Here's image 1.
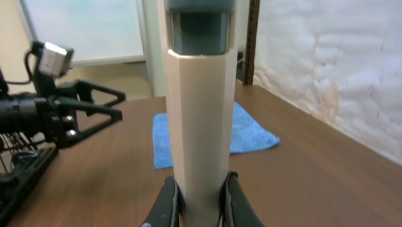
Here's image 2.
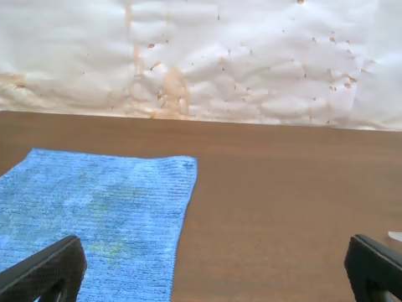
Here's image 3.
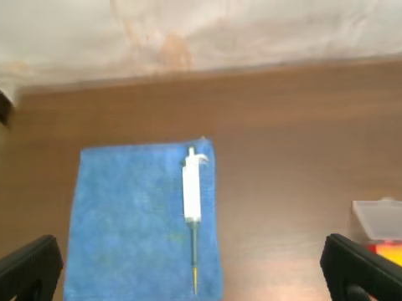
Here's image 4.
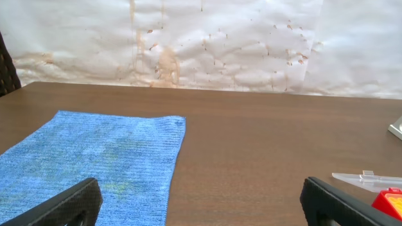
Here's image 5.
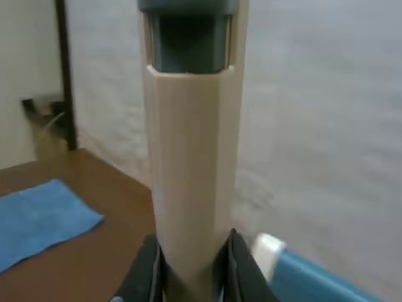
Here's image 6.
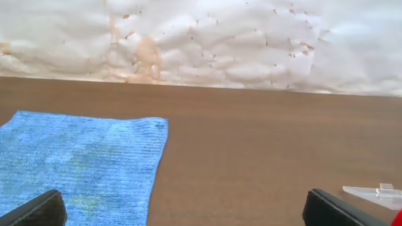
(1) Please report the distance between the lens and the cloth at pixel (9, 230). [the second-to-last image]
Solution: Roughly 0.629 m.
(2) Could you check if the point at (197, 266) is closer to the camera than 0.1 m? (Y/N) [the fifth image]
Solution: Y.
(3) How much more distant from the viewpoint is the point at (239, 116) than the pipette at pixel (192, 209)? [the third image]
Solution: Roughly 0.092 m.
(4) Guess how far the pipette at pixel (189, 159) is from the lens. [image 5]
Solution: Roughly 0.068 m.
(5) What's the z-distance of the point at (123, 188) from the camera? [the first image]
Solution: Roughly 0.402 m.
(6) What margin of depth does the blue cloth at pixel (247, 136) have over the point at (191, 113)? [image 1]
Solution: Roughly 0.480 m.
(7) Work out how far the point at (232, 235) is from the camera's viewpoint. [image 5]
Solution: Roughly 0.094 m.
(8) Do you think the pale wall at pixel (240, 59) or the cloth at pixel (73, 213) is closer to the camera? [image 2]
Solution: The cloth.
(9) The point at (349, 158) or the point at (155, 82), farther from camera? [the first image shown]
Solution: The point at (155, 82).
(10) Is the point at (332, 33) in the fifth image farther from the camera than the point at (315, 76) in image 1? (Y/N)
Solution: N.
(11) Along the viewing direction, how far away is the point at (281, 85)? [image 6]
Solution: Roughly 0.627 m.
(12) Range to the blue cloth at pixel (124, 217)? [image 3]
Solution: Roughly 0.518 m.
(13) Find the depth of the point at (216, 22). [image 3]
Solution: Roughly 0.520 m.
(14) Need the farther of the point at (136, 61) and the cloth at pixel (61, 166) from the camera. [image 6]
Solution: The point at (136, 61).
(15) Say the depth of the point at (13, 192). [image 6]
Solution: Roughly 0.284 m.
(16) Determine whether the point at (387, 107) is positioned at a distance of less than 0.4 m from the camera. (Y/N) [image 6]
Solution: N.
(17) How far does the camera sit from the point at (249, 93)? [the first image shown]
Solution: Roughly 0.857 m.
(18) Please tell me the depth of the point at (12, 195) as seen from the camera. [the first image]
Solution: Roughly 0.362 m.
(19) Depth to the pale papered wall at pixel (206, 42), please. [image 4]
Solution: Roughly 0.561 m.
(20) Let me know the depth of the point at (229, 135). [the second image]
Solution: Roughly 0.556 m.
